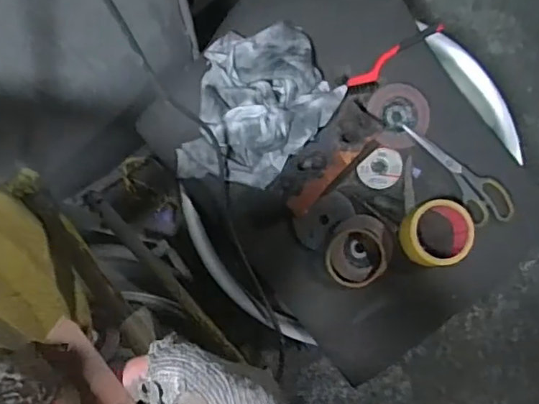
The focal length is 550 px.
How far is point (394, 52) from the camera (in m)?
0.786
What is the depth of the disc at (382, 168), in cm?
80.2
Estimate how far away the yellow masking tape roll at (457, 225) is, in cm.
76.4
